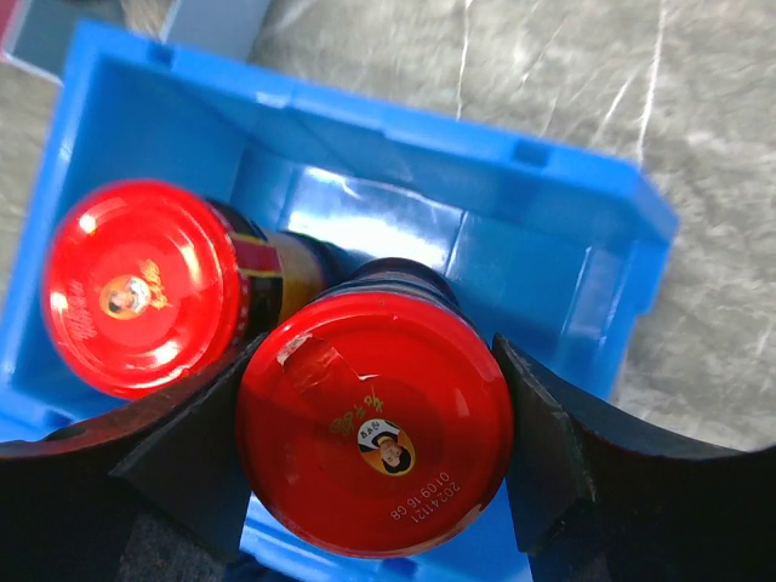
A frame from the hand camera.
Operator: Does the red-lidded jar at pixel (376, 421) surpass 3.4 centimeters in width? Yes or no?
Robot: yes
